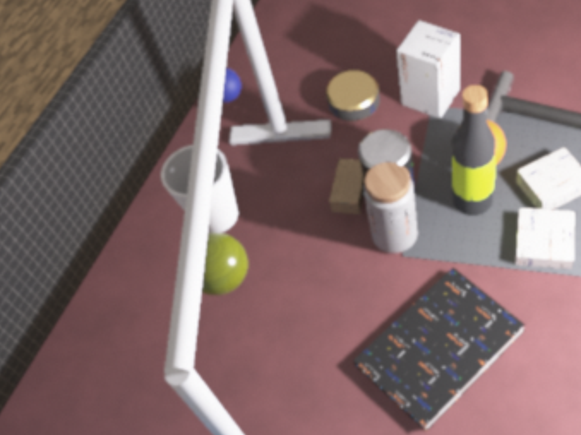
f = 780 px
what is distance of the surface at (432, 401) to the camera
Measure in inches. Roughly is fine. Write numbers in words.
Thirty-eight inches
What distance is there between the surface at (389, 233) and the box at (552, 180)? Measure in inches. Roughly is fine. Write numbers in words.
Ten inches
How far is the surface at (424, 161) to the can at (353, 96)? Measure in inches. Roughly is fine. Write numbers in words.
Six inches
The hammer at (571, 119) is how far from the surface at (432, 401)? Measure in inches. Roughly is fine. Write numbers in words.
Twenty inches
How much distance separates the camera from the can at (353, 96)? Measure in inches. Roughly is fine. Write numbers in words.
Fifty inches
How far is the surface at (362, 113) from where the picture was taken? Measure in inches. Roughly is fine. Write numbers in words.
Fifty inches
How far is the surface at (371, 201) from me, looking through this camera? Measure in inches. Roughly is fine. Write numbers in words.
Forty-one inches
Tell me the distance from the viewpoint to the hammer at (571, 119). Measure in inches. Roughly is fine. Write numbers in words.
Forty-six inches
